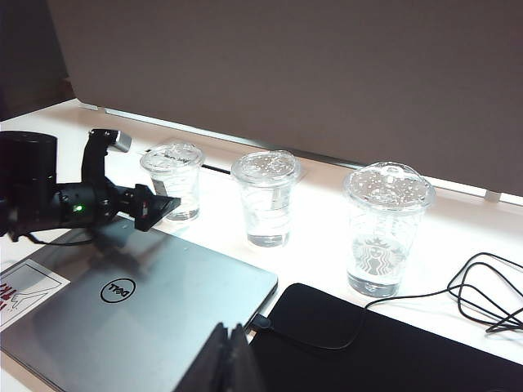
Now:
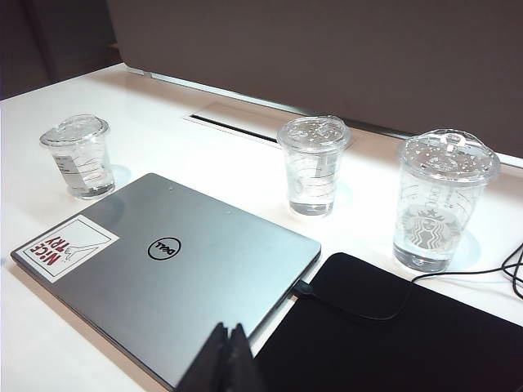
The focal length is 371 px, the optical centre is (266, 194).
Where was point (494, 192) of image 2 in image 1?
[436, 214]
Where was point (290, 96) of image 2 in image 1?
[245, 130]
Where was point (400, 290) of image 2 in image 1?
[354, 317]
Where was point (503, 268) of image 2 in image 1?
[449, 289]
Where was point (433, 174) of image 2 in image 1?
[375, 205]
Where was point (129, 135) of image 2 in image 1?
hidden
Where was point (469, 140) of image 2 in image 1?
[407, 171]
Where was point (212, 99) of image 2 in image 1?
[168, 133]
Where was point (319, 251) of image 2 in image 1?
[276, 284]
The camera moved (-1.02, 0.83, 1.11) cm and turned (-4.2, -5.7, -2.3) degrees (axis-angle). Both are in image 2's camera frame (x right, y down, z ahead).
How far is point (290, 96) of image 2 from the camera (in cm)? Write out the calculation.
Same point in image 1: (245, 130)
Lens distortion: small
With the camera's turn undone = (245, 130) rotated by (4.2, 5.7, 2.3) degrees = (285, 102)
Disparity in y = 102 - 96 = 6 px, too small to triangulate
Depth: about 83.0 cm
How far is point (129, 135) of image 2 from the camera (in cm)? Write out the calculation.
Same point in image 1: hidden, so can't triangulate
Depth: about 78.5 cm
